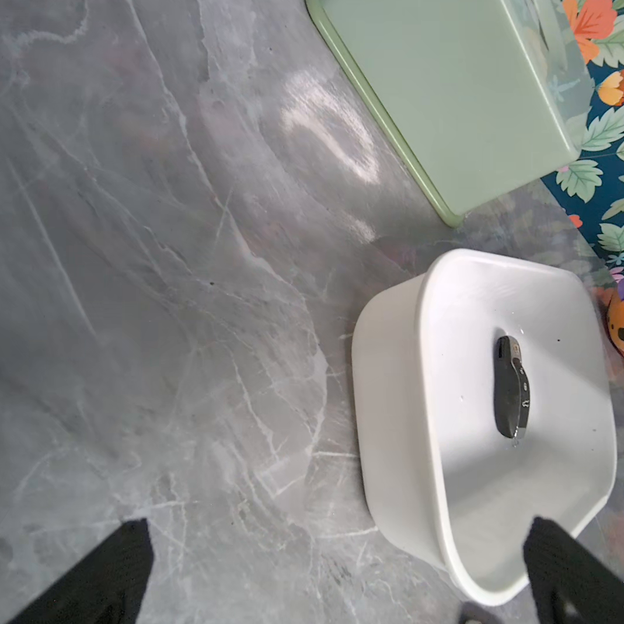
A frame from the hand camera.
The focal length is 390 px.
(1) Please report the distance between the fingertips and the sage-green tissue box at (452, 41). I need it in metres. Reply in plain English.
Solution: The sage-green tissue box at (452, 41) lies roughly 0.252 m from the fingertips.
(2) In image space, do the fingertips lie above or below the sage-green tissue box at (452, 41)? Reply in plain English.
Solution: The fingertips appear below the sage-green tissue box at (452, 41) in the picture.
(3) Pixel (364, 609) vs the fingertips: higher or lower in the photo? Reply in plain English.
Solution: In the photo, pixel (364, 609) appears lower than the fingertips.
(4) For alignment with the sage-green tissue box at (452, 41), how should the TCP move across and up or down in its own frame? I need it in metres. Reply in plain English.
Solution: To line the gripper up with the sage-green tissue box at (452, 41) in its own frame, it should move 0.063 m to the right and 0.120 m up.
